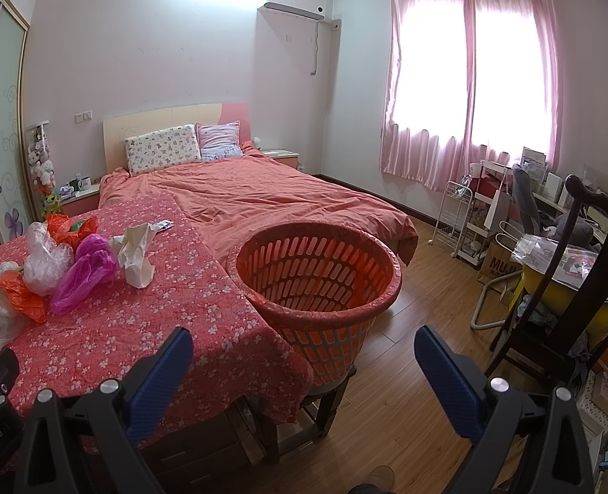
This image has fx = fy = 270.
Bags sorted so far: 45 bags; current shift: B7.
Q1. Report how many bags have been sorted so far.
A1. So far, 45 bags have been sorted.

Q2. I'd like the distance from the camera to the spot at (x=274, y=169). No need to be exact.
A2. It's 7 ft away.

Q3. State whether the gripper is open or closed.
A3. The gripper is open, with its two fingers spread apart.

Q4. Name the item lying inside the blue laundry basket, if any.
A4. The basket is red-orange, not blue, and looks empty.

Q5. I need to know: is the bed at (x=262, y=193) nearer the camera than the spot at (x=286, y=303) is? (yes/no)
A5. no

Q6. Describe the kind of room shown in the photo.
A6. It is a bedroom with a wooden floor.

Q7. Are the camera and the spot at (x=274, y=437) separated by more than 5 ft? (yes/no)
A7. no

